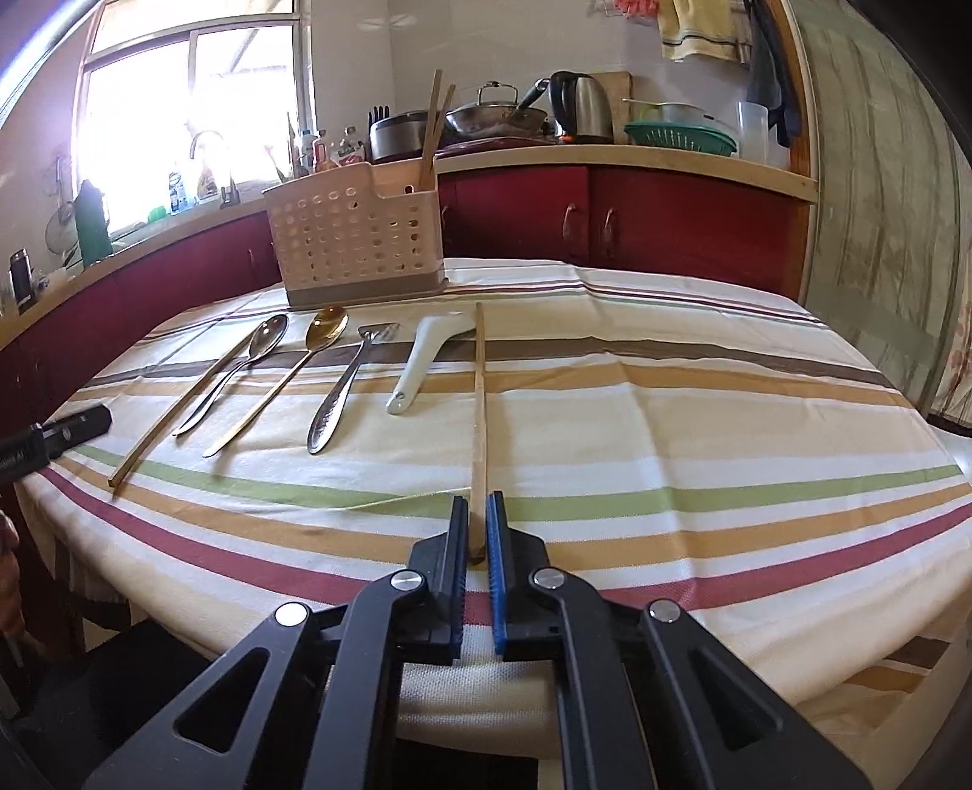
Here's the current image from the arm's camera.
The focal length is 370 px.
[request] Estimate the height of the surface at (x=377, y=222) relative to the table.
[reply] It's 8.1 cm up.
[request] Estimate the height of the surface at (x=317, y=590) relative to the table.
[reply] It's 0.0 cm up.
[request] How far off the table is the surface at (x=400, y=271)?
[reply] Its height is 2.8 cm.
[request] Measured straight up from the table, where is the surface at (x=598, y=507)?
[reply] It's 0.0 cm up.
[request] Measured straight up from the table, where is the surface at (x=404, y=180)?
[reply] It's 12.1 cm up.
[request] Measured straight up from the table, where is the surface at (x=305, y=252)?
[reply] Its height is 6.3 cm.
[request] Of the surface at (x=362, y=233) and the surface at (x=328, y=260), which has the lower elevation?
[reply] The surface at (x=328, y=260) is lower.
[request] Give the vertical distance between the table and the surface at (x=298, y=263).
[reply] It's 5.2 cm up.
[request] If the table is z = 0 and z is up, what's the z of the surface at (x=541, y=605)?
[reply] It's 2.6 cm up.
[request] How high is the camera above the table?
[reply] The camera is at 10.6 cm.
